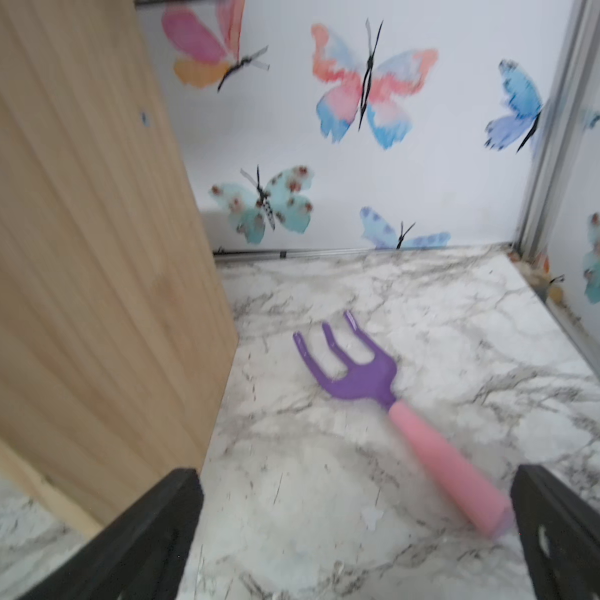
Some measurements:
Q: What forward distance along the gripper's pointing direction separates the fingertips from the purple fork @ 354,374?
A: Approx. 18.7 cm.
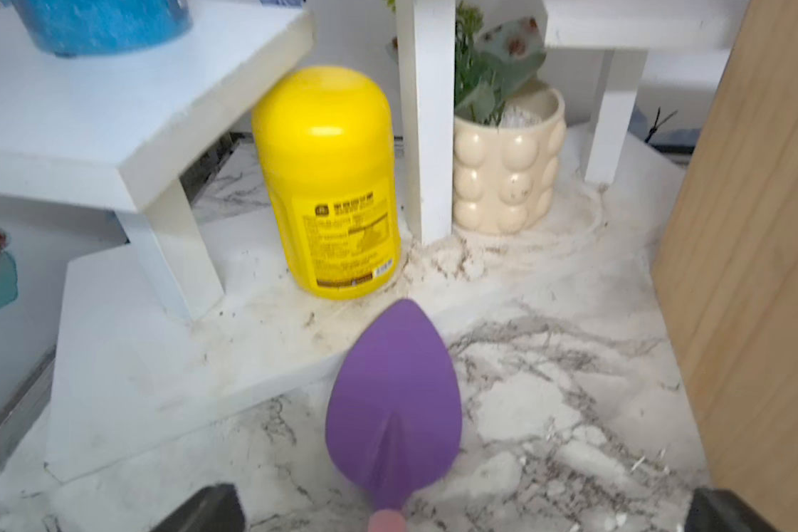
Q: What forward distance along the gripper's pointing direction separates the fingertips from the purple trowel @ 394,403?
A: Approx. 12.7 cm.
